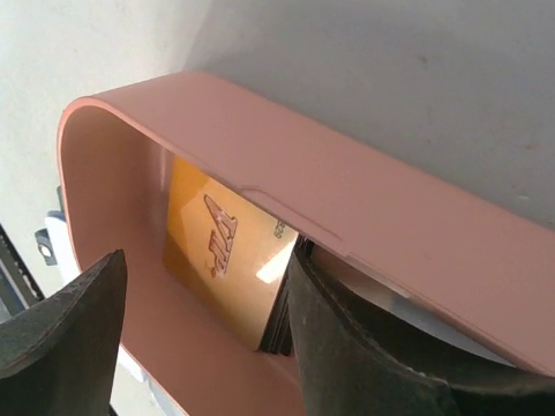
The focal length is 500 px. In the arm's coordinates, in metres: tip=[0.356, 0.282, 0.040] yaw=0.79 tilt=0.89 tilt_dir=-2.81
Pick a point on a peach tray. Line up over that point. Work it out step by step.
Peach tray: pixel (554, 304)
Spot straight below the gripper: (243, 241)
Error right in the image ≈ 0.083 m
Error up in the image ≈ 0.039 m (as if seen from straight overhead; perspective puts the point's pixel below the landing spot)
Image right, in the arm's axes = (cos(yaw), sin(yaw)) = (cos(0.79), sin(0.79)) = (0.704, 0.710)
Image up, in the arm's axes = (-sin(yaw), cos(yaw)) = (-0.710, 0.704)
Move = error right × image right + error up × image up = 0.083 × (0.704, 0.710) + 0.039 × (-0.710, 0.704) = (0.031, 0.086) m
New position = tip + move = (0.356, 0.282) + (0.031, 0.086) = (0.387, 0.368) m
Distance to move = √(0.031² + 0.086²) = 0.091 m
Already lined up (within 0.02 m)? 0.091 ≥ 0.02, so no
